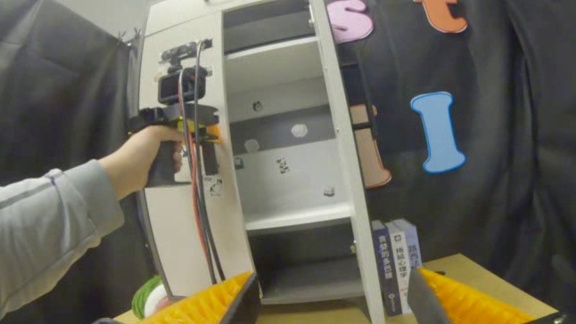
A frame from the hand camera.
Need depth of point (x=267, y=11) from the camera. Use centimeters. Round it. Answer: It's 67 cm away.
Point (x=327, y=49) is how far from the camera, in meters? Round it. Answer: Maybe 0.34 m.
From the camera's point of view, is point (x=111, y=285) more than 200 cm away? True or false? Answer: False
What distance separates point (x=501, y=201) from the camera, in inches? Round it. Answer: Approximately 31 in.
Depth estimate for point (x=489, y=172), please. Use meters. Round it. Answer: Somewhere near 0.78 m.
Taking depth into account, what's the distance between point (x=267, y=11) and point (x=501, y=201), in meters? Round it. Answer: I'd say 1.02 m.
